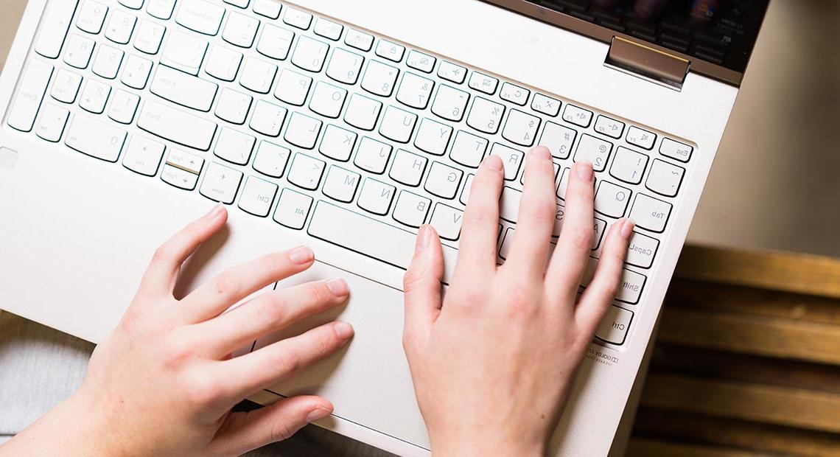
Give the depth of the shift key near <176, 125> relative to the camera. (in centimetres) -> Approximately 44.8 centimetres.
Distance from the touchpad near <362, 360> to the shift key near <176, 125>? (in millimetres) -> Approximately 149 millimetres.
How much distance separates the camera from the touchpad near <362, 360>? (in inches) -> Approximately 17.6 inches.
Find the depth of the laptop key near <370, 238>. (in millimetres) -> Approximately 443 millimetres.
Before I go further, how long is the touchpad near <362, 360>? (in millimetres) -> Approximately 97 millimetres.
